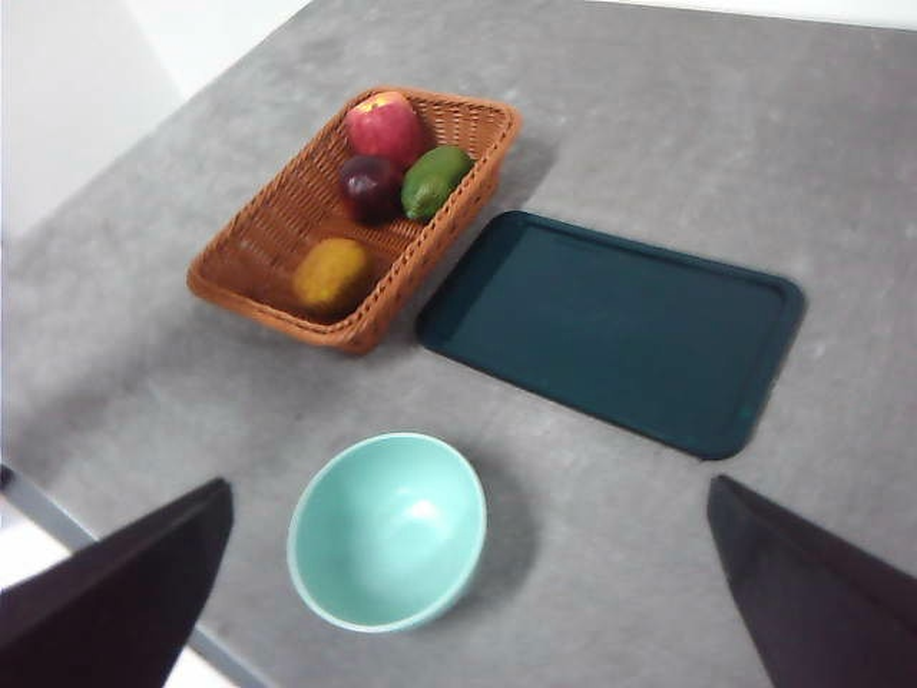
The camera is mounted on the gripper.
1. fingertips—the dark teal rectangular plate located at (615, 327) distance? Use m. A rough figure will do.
0.39 metres.
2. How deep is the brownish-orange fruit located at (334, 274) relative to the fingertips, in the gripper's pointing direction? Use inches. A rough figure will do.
15 inches.
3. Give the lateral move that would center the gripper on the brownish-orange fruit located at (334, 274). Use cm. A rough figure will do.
11 centimetres left.
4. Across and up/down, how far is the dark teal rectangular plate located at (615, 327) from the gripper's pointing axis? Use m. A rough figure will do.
0.11 metres right, 0.10 metres down.
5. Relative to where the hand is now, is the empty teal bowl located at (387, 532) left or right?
Left.
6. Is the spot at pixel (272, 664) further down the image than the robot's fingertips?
Yep.
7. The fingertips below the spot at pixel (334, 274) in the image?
Yep.
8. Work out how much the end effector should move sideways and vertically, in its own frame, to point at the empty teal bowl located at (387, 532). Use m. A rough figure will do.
0.06 metres left, 0.20 metres down.
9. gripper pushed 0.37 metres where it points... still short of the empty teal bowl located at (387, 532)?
Nope.
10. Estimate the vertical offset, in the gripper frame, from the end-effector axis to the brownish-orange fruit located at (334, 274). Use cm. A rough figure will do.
6 centimetres down.
